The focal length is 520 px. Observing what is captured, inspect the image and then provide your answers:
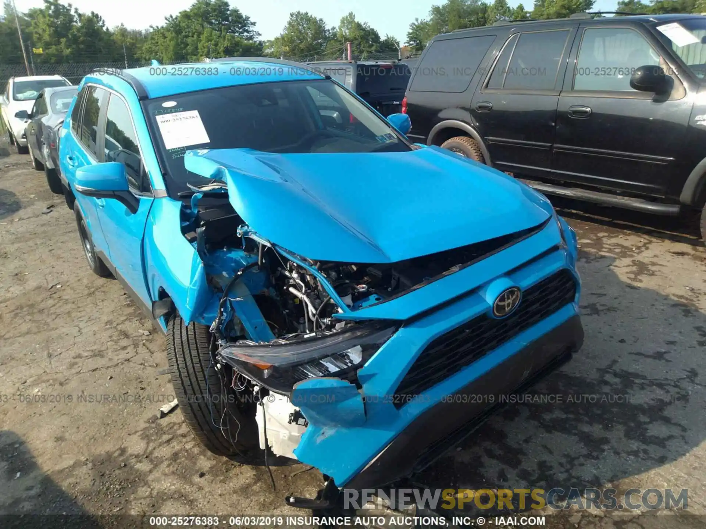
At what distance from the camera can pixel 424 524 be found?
7.39 ft

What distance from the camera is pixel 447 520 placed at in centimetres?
227

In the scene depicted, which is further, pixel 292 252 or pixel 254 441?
pixel 254 441

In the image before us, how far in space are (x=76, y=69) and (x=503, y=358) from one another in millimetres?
32222

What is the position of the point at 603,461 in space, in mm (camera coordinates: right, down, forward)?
(1213, 953, 2504)

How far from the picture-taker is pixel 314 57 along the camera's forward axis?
97.6 feet

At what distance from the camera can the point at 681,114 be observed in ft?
13.9

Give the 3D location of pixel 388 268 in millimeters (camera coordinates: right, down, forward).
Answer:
(160, 17, 2336)

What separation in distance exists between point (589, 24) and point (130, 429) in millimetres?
5232

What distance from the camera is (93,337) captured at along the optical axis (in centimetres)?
400

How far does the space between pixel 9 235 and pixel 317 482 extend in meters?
5.98

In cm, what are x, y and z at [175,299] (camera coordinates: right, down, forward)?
(-84, 17, 246)

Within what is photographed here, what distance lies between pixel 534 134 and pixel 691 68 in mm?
1399

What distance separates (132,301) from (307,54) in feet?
197

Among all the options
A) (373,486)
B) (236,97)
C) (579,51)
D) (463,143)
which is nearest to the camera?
(373,486)

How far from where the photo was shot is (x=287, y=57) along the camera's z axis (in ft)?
148

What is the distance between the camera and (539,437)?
2.68 meters

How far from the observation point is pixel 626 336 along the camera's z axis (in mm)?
3449

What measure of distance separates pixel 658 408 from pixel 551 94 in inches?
134

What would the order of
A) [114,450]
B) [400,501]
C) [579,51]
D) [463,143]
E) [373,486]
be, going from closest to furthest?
1. [373,486]
2. [400,501]
3. [114,450]
4. [579,51]
5. [463,143]

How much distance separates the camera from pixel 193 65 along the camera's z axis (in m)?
3.81

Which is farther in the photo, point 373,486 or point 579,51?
point 579,51
